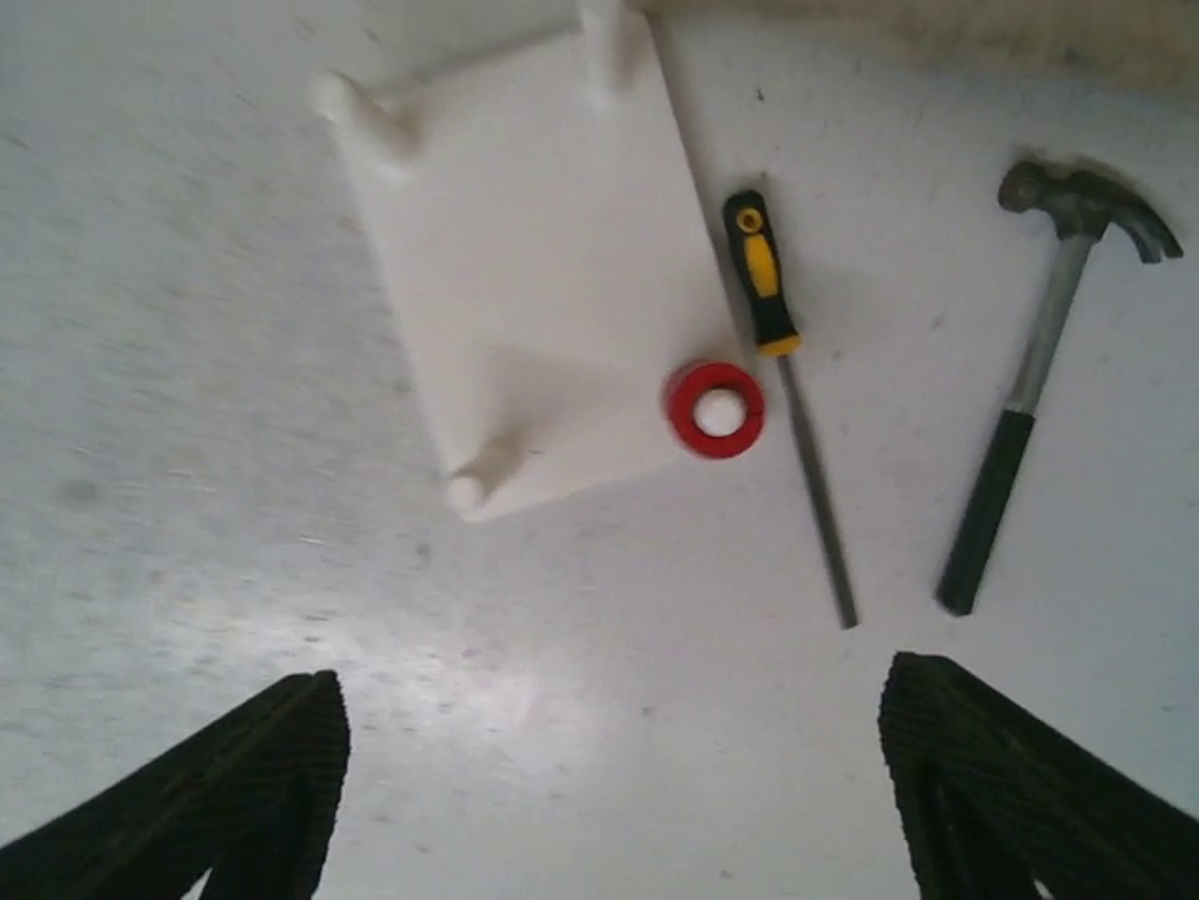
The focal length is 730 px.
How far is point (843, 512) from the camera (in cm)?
29.0
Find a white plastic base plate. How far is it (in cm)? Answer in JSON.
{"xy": [538, 233], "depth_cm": 27.3}
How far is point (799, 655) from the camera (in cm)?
29.8
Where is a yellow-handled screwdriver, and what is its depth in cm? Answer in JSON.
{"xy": [746, 224], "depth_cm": 26.6}
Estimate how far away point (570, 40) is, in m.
0.27
